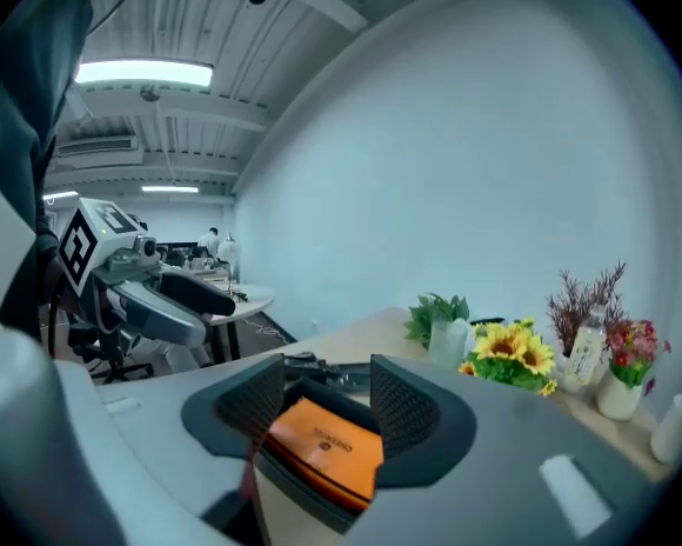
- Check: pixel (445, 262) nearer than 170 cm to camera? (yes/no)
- Yes
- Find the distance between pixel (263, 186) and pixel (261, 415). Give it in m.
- Approx. 2.794 m
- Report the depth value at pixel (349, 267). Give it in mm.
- Approx. 1216 mm
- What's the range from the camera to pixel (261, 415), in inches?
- Approx. 2.5 in
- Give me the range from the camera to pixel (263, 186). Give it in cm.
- Approx. 228.0 cm
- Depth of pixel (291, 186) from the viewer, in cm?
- Approx. 172.2 cm
